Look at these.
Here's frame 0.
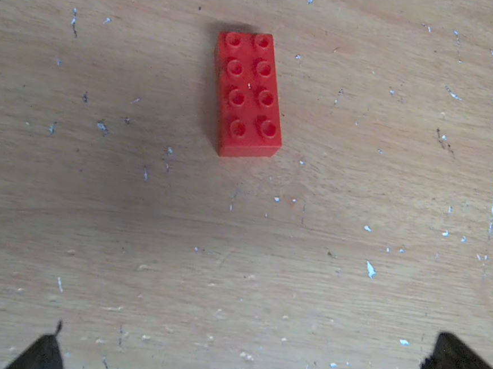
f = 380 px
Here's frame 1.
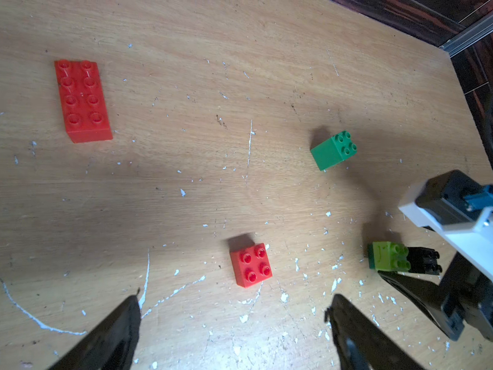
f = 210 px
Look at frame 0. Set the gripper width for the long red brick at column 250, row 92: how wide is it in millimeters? 32 millimeters
